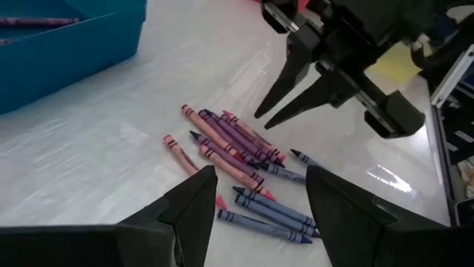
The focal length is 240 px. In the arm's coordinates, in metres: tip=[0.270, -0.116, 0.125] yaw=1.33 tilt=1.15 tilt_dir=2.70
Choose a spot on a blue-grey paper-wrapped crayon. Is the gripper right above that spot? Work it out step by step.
Blue-grey paper-wrapped crayon: at (277, 231)
Where the gripper would land: (193, 252)
Gap right in the image ~ 0.070 m
Gap up in the image ~ 0.023 m
Image right, in the arm's axes = (cos(yaw), sin(yaw)) = (cos(1.33), sin(1.33)) = (0.238, 0.971)
Image up, in the arm's axes = (-sin(yaw), cos(yaw)) = (-0.971, 0.238)
Move = gap right * image right + gap up * image up = 0.070 * (0.238, 0.971) + 0.023 * (-0.971, 0.238) = (-0.006, 0.073) m
Target = tip + move = (0.270, -0.116) + (-0.006, 0.073) = (0.264, -0.043) m
Distance to move = sqrt((-0.006)**2 + 0.073**2) = 0.073 m
Lined up (within 0.02 m)? 0.073 >= 0.02, so no
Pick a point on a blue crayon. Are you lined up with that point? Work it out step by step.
Blue crayon: at (262, 200)
Where the gripper would land: (193, 252)
Gap right in the image ~ 0.055 m
Gap up in the image ~ 0.049 m
Image right, in the arm's axes = (cos(yaw), sin(yaw)) = (cos(1.33), sin(1.33)) = (0.238, 0.971)
Image up, in the arm's axes = (-sin(yaw), cos(yaw)) = (-0.971, 0.238)
Move = gap right * image right + gap up * image up = 0.055 * (0.238, 0.971) + 0.049 * (-0.971, 0.238) = (-0.034, 0.065) m
Target = tip + move = (0.270, -0.116) + (-0.034, 0.065) = (0.236, -0.051) m
Distance to move = sqrt((-0.034)**2 + 0.065**2) = 0.073 m
Lined up (within 0.02 m)? 0.073 >= 0.02, so no
